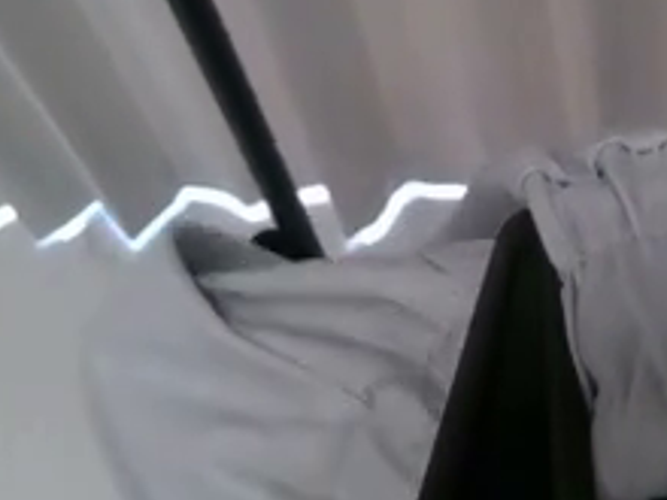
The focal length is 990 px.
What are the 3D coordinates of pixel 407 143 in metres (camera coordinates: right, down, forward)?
(0.123, -0.164, 1.526)

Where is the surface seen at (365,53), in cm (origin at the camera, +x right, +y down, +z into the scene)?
(5.2, -27.5, 138.6)

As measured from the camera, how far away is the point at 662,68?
4.252 ft

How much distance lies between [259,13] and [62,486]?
71.8cm

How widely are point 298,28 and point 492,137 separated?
33.3 cm

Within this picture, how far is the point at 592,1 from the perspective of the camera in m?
1.20

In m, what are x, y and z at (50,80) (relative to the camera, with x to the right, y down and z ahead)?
(-0.393, -0.242, 1.489)

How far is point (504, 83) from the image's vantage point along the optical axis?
1367 mm

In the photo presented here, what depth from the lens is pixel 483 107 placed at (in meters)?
1.42

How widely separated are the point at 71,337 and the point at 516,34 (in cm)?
83.2

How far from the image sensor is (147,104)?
1.55m

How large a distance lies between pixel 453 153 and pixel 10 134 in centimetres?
67.7

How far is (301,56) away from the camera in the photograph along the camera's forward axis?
1371mm

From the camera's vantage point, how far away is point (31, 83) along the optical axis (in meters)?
1.48

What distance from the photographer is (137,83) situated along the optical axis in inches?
59.72

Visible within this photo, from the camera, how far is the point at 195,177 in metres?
1.68
